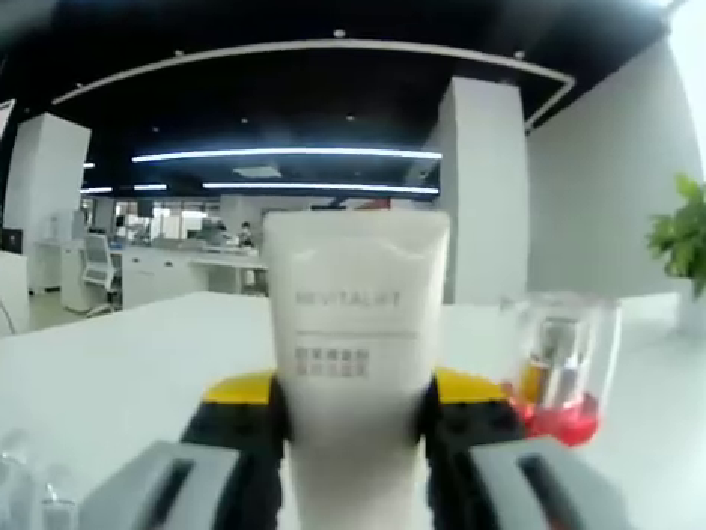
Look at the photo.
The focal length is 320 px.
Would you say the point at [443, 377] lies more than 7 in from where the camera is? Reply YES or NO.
NO
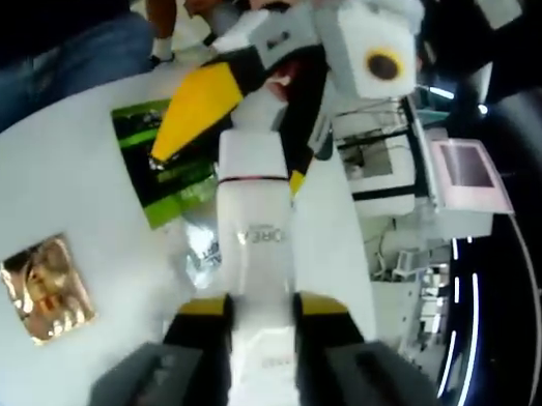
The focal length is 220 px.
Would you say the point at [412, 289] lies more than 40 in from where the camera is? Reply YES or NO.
YES
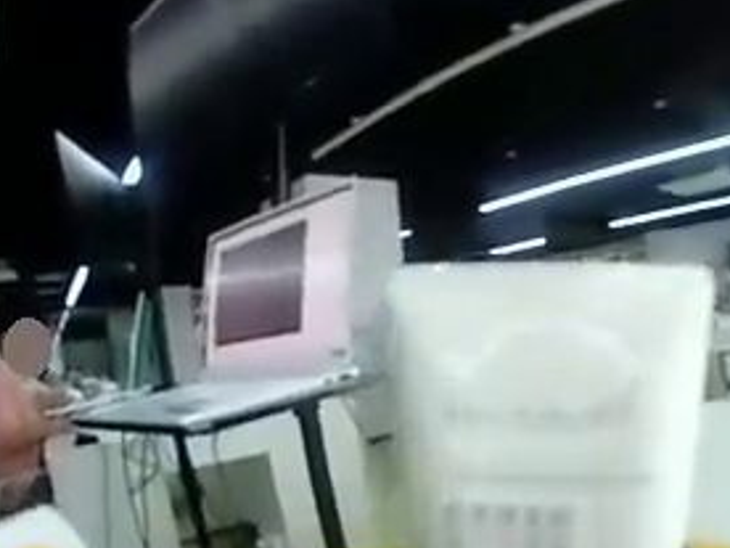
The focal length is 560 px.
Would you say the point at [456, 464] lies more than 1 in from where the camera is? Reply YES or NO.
YES
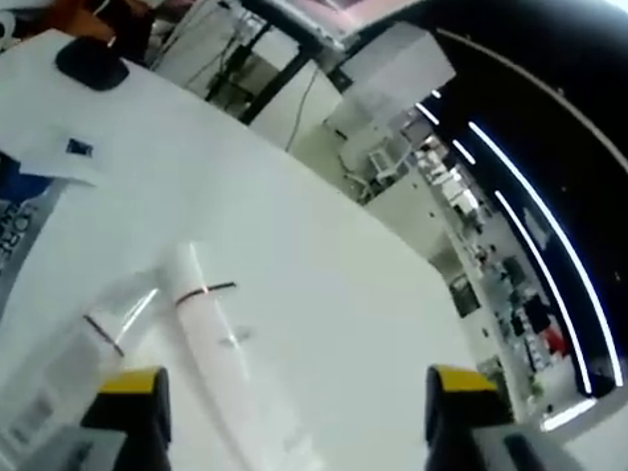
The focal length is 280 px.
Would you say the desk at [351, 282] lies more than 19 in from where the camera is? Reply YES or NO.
NO
